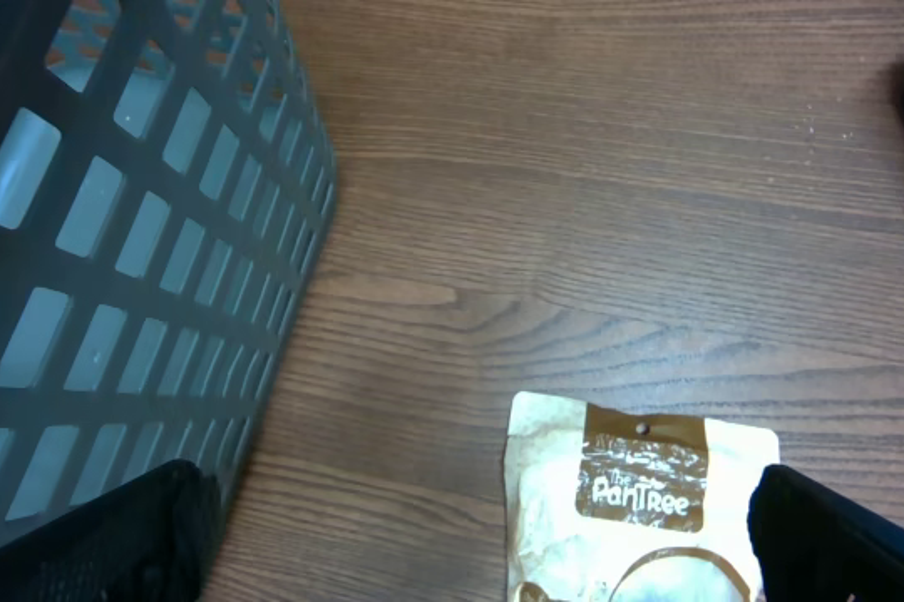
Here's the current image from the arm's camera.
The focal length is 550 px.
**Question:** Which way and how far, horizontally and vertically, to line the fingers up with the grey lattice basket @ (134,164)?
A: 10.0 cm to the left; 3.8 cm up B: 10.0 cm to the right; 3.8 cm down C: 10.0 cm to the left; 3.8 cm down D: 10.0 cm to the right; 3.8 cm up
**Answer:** A

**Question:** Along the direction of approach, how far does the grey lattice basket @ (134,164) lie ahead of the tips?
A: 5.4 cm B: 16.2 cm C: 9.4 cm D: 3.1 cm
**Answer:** C

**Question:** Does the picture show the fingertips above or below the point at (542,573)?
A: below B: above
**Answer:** B

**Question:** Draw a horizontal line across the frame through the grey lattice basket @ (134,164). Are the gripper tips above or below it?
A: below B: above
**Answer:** A

